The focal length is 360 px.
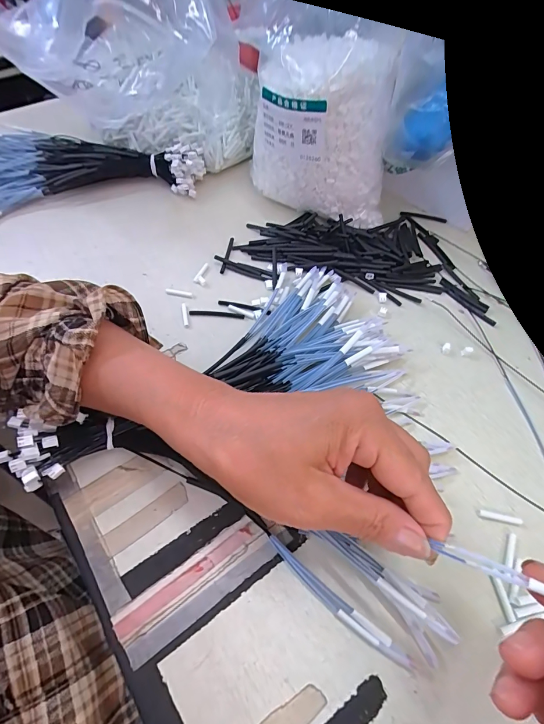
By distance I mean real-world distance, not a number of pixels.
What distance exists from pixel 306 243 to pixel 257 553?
27.6 centimetres

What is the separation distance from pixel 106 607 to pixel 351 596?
0.141 meters

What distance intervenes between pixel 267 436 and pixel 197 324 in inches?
7.40

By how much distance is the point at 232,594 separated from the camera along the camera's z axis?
21.0 centimetres

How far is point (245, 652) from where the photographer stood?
0.196 m

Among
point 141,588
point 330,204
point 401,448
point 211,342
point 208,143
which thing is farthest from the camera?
point 208,143

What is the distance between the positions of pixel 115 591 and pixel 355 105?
15.78 inches

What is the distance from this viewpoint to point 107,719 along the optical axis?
19.6 centimetres

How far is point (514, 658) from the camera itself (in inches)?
5.26

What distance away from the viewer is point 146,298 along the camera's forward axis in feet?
1.098

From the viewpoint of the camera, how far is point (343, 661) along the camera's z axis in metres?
0.195

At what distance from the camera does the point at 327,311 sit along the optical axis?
0.310m

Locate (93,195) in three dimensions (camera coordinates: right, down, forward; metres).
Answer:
(-0.209, -0.196, 0.423)

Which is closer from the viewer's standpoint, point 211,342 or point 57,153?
point 211,342

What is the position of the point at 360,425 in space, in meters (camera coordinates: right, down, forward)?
(0.038, 0.027, 0.154)

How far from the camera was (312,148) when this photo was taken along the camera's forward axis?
32.9 centimetres

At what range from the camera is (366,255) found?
1.126 ft

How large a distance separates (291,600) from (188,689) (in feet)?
0.219

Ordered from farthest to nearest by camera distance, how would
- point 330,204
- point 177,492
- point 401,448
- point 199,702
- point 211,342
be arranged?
1. point 330,204
2. point 211,342
3. point 177,492
4. point 199,702
5. point 401,448

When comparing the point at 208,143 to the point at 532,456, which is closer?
the point at 532,456

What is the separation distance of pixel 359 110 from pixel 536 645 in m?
0.368

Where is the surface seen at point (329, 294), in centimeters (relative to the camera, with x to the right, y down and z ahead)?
(5.0, -6.0, 31.9)

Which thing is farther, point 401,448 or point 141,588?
point 141,588
